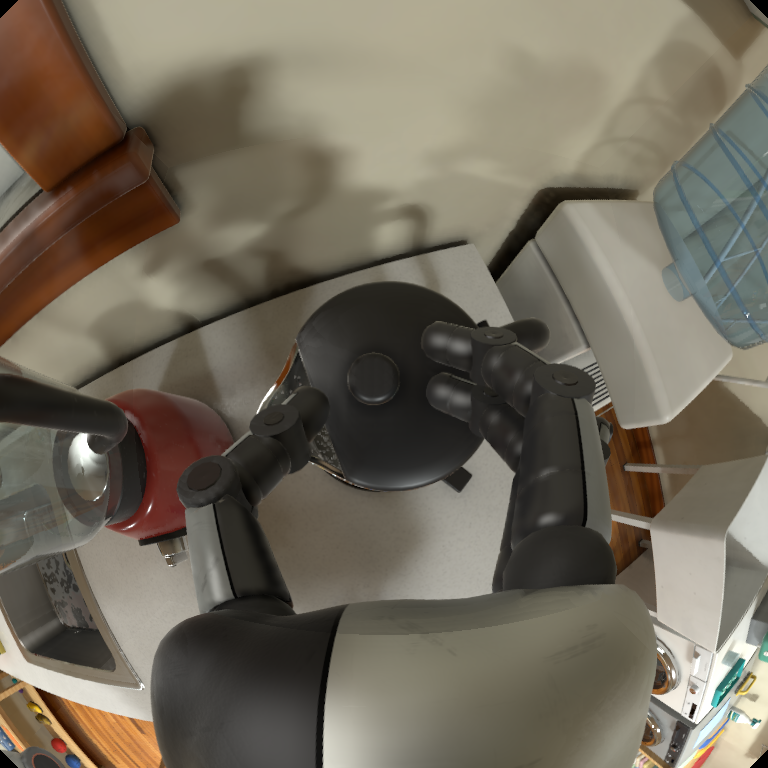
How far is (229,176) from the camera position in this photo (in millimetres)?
205

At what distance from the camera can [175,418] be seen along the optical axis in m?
0.252

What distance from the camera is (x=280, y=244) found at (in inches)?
12.73

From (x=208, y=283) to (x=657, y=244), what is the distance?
0.638m

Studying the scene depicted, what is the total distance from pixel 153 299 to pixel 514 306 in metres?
0.561

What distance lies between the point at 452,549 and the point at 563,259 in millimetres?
411

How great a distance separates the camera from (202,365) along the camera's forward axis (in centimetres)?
37.7

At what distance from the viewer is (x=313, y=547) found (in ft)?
1.127

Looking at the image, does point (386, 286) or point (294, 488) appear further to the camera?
point (294, 488)

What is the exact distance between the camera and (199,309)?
1.215 feet

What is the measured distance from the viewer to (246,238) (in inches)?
11.41

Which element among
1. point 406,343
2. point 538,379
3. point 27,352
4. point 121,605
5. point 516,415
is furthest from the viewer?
point 121,605

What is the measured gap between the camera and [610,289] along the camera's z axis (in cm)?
31.1

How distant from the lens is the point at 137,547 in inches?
12.47

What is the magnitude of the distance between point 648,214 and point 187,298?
27.61 inches

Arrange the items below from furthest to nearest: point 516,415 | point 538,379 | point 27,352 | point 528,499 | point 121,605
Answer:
1. point 121,605
2. point 27,352
3. point 516,415
4. point 538,379
5. point 528,499

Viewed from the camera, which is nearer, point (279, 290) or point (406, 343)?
point (406, 343)

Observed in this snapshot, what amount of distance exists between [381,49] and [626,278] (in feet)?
1.197

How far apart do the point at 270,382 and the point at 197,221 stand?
210 millimetres

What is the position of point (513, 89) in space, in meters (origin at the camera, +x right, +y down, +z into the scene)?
(0.119, -0.270, 0.186)

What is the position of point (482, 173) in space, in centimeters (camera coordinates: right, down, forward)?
(11.6, -24.8, 30.7)

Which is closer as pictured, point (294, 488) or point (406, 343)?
point (406, 343)

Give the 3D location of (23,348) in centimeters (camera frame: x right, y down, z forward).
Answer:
(-46.1, -4.5, 21.6)
